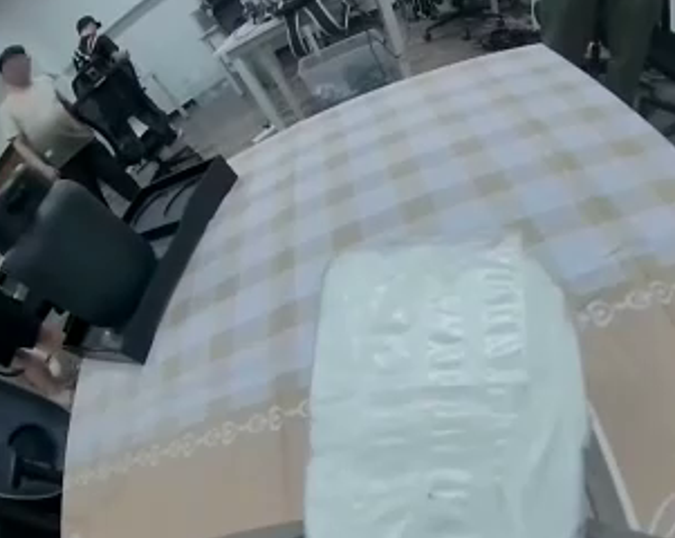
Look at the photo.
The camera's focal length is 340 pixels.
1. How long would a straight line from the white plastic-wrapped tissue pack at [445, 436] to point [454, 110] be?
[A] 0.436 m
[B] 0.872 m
[A] 0.436 m
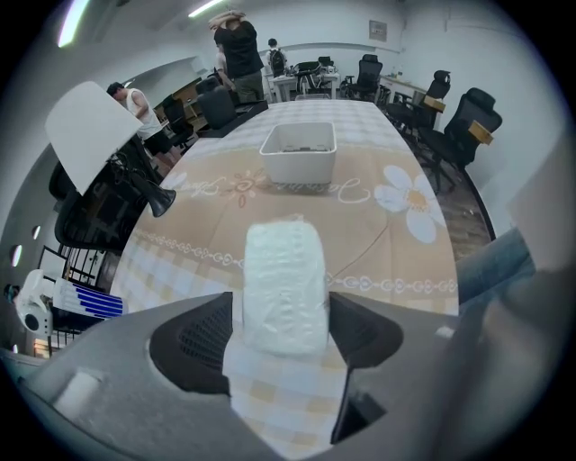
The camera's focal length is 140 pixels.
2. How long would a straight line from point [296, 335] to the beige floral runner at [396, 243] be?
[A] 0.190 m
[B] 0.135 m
[A] 0.190 m
